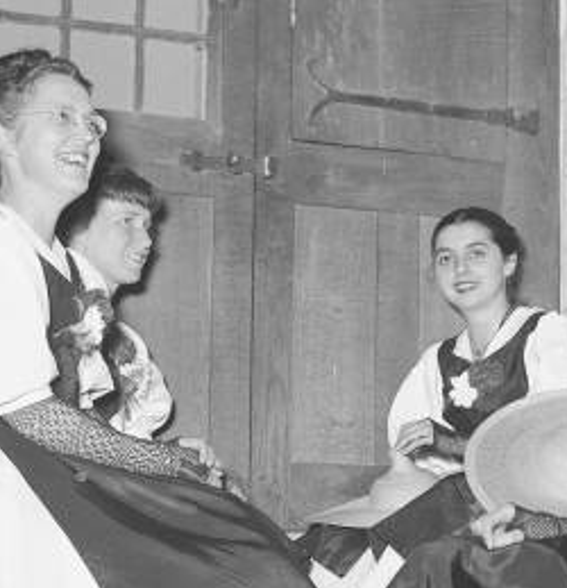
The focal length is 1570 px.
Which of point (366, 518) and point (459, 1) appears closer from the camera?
point (366, 518)

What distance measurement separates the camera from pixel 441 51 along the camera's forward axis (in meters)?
5.11

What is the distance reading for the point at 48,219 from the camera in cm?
380

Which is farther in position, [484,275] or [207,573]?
[484,275]

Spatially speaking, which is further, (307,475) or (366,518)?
(307,475)

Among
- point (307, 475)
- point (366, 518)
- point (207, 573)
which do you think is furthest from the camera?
point (307, 475)

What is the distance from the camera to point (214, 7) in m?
4.92

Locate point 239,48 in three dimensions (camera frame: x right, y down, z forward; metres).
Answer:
(-0.13, -0.74, 4.91)

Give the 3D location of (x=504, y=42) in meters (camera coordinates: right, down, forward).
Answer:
(0.72, -0.81, 5.18)

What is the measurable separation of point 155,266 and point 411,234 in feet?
2.72

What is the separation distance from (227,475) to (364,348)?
0.95 m

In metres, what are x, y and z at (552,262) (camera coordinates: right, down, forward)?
(0.87, -0.10, 5.11)

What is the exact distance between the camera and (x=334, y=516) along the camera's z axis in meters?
4.08

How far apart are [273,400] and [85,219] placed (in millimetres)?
823

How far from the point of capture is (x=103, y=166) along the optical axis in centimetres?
454

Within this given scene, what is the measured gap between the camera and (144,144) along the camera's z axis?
187 inches

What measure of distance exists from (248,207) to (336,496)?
91 cm

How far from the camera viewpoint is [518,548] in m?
3.23

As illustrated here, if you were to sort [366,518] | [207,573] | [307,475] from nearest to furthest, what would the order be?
[207,573], [366,518], [307,475]

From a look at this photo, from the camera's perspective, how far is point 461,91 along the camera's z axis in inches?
201

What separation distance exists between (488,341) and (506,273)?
21cm

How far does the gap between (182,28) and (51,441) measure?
6.13 feet

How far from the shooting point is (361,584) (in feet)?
12.5
